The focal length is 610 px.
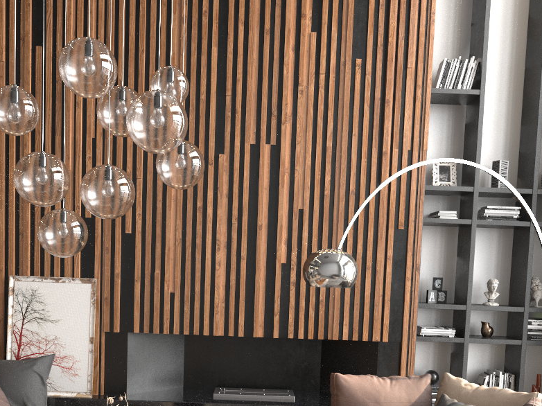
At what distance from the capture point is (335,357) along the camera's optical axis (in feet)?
17.6

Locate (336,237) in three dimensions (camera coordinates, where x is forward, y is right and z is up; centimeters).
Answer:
(515, 55, -29)

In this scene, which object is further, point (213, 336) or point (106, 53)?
point (213, 336)

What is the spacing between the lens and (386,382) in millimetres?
4071

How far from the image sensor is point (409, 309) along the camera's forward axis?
5.11m

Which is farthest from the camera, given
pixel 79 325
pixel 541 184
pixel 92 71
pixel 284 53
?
pixel 541 184

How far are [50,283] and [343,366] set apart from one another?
264 centimetres

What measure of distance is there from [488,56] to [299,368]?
330 centimetres

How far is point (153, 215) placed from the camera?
514 cm

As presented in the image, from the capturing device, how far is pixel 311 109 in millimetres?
5237

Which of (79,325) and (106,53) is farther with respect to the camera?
(79,325)

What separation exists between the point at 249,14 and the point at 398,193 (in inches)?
75.2

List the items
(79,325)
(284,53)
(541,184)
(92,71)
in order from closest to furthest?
1. (92,71)
2. (79,325)
3. (284,53)
4. (541,184)

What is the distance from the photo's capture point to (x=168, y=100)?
93.6 inches

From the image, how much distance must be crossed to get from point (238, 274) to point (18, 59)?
2.52 metres

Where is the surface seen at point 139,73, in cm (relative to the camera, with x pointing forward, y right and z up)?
(522, -108, 104)

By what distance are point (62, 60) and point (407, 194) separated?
11.3 ft

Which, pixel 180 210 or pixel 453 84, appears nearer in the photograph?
pixel 180 210

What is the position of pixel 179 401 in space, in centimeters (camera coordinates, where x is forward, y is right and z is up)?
(482, -76, -163)

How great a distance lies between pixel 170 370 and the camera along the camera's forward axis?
5.33 meters

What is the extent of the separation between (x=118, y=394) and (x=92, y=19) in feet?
10.2

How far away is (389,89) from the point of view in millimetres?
5261

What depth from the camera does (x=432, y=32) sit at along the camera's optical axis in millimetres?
5334
